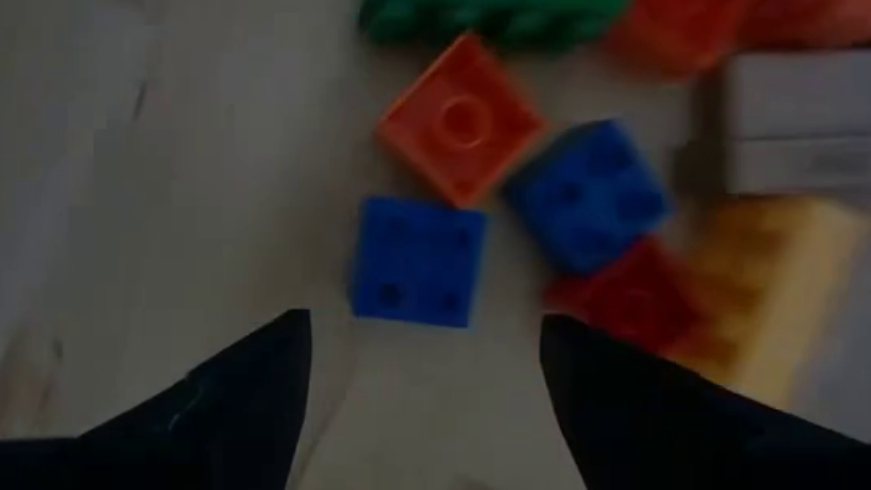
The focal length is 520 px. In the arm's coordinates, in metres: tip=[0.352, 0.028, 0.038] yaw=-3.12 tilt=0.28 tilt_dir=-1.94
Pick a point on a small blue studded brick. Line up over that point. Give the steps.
Small blue studded brick: at (421, 239)
Going straight down, the gripper lands at: (410, 301)
Gap right in the picture ≈ 0.002 m
Gap up in the picture ≈ 0.017 m
Picture right, in the arm's axes = (cos(yaw), sin(yaw)) = (cos(-3.12), sin(-3.12)) = (-1.000, -0.022)
Picture up, in the arm's axes = (-sin(yaw), cos(yaw)) = (0.022, -1.000)
Move = gap right × picture right + gap up × picture up = 0.002 × (-1.000, -0.022) + 0.017 × (0.022, -1.000) = (-0.002, -0.017) m
Goal = tip + move = (0.352, 0.028) + (-0.002, -0.017) = (0.350, 0.011) m
Distance to move = √((-0.002)² + (-0.017)²) = 0.017 m
Lined up before moving (within 0.02 m)? 0.017 < 0.02, so yes
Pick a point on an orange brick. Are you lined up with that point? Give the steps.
Orange brick: at (462, 124)
Going straight down, the gripper lands at: (410, 301)
Gap right in the picture ≈ 0.013 m
Gap up in the picture ≈ 0.047 m
Picture right, in the arm's axes = (cos(yaw), sin(yaw)) = (cos(-3.12), sin(-3.12)) = (-1.000, -0.022)
Picture up, in the arm's axes = (-sin(yaw), cos(yaw)) = (0.022, -1.000)
Move = gap right × picture right + gap up × picture up = 0.013 × (-1.000, -0.022) + 0.047 × (0.022, -1.000) = (-0.012, -0.047) m
Goal = tip + move = (0.352, 0.028) + (-0.012, -0.047) = (0.340, -0.019) m
Distance to move = √((-0.012)² + (-0.047)²) = 0.049 m
Lined up (within 0.02 m)? 0.049 ≥ 0.02, so no
